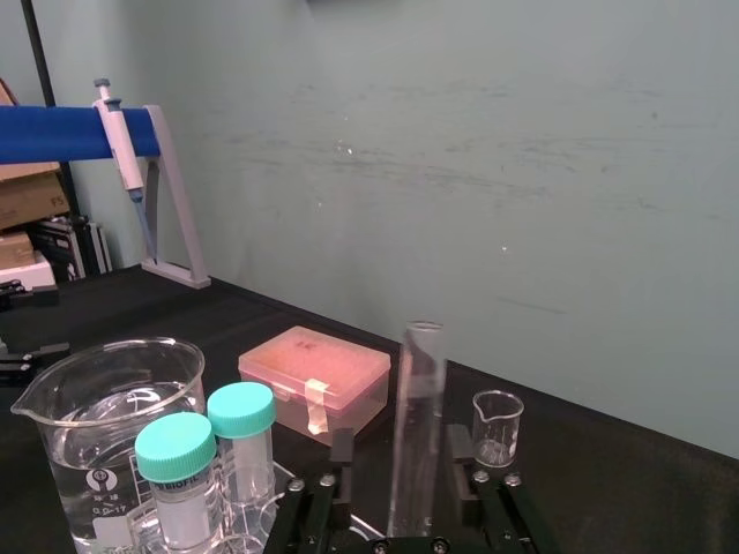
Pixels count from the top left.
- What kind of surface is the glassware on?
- A black tabletop
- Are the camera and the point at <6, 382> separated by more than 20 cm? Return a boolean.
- true
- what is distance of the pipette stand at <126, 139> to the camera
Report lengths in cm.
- 61.3 cm
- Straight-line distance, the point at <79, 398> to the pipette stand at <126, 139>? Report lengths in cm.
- 45.5 cm
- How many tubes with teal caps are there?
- There are two tubes with teal caps.
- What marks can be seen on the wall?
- Dark scuffs and small white specks
